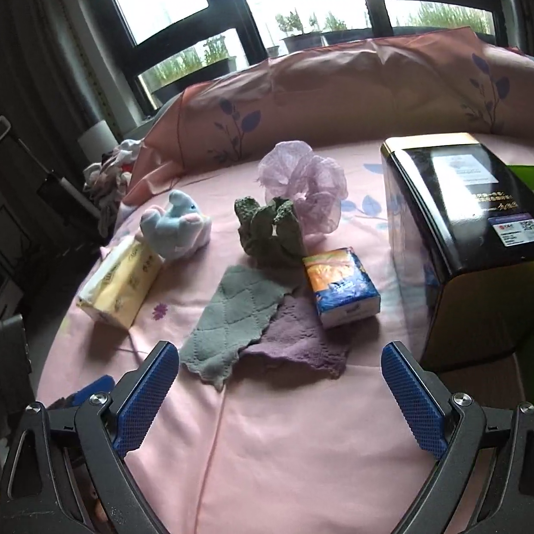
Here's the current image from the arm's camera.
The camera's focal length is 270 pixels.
Horizontal move in the image needed to bring the black-and-gold tin box @ 481,257 to the tissue pack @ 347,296: left.
Pushing the tissue pack to the black-and-gold tin box @ 481,257 moves it, in depth from the camera, closer
